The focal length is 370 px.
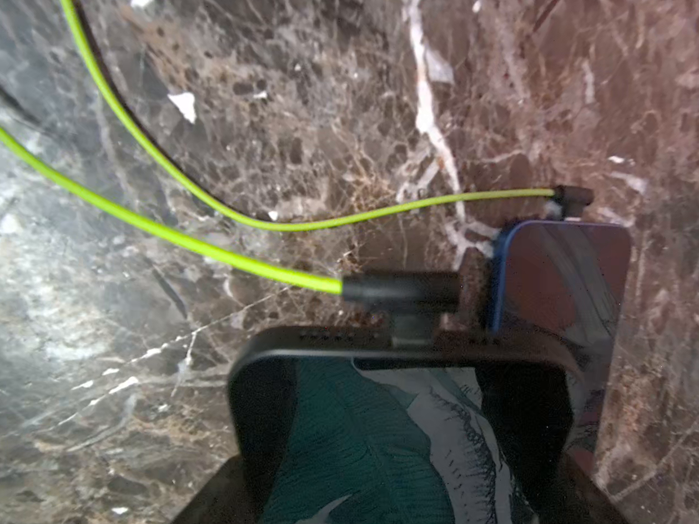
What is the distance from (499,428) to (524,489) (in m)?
0.020

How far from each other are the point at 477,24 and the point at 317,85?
62mm

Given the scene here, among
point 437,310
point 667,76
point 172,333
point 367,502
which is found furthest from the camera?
point 667,76

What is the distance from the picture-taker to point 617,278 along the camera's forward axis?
0.161 m

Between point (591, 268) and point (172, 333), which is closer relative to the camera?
point (172, 333)

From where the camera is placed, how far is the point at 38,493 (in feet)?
0.436

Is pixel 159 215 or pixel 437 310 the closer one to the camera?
pixel 437 310

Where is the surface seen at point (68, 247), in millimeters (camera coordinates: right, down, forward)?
(-81, -4, 119)

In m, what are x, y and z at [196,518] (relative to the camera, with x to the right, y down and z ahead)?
(-0.028, 0.044, 0.072)

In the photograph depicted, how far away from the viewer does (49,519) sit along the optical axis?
0.135m

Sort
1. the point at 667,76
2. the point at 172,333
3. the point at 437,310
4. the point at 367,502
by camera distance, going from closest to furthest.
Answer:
the point at 437,310, the point at 367,502, the point at 172,333, the point at 667,76

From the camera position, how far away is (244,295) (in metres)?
0.133

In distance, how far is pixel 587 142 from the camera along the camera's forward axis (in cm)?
15.0

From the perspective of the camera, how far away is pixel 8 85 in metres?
0.108

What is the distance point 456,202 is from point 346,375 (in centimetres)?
9.5

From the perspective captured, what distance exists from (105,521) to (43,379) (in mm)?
53

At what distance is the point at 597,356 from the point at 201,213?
18.0 cm

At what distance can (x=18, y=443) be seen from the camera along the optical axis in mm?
128

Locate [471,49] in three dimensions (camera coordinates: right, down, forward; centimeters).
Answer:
(4.5, -7.2, 13.1)

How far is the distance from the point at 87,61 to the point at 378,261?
0.100 metres

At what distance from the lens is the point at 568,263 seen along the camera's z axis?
15.2 centimetres

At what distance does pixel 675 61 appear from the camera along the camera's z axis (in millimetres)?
150

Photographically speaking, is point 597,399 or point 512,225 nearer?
point 512,225
